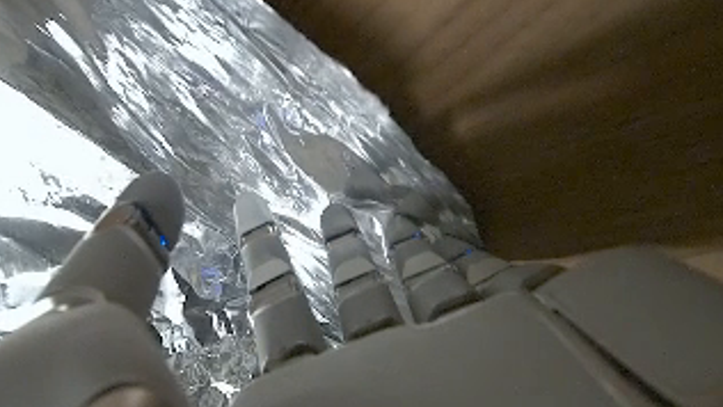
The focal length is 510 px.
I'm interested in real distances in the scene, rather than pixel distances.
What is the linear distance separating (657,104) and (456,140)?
50 mm

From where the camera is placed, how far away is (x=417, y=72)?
0.13 metres

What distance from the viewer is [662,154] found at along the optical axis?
0.12 metres

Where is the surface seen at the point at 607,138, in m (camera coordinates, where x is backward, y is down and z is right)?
(-0.121, -0.014, 0.054)

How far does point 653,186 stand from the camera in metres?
0.12

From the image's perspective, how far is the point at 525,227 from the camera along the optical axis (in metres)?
0.16

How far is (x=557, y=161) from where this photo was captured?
0.441ft

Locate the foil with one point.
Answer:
(161,46)

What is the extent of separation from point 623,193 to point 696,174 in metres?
0.02

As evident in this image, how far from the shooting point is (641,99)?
0.357 ft

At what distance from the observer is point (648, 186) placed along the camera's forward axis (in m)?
0.13

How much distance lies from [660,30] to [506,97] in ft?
0.11

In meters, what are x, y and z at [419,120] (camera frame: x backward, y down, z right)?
(-0.147, -0.022, 0.016)

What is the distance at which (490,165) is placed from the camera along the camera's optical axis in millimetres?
147
